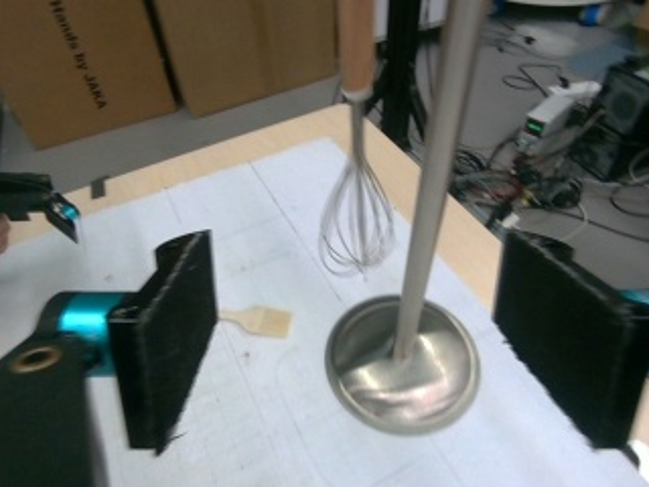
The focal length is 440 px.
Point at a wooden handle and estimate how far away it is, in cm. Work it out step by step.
Position in the image: (353, 76)
Edges: (339, 50), (374, 50)
Size in the image = 374 - 339 = 35 px
Physical size ~ 1.4 cm
Depth = focal length * physical size / size in the image = 440 * 1.4 / 35 = 17.6 cm
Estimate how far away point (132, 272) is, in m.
0.53
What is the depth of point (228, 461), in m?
0.38
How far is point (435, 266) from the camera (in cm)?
50.7
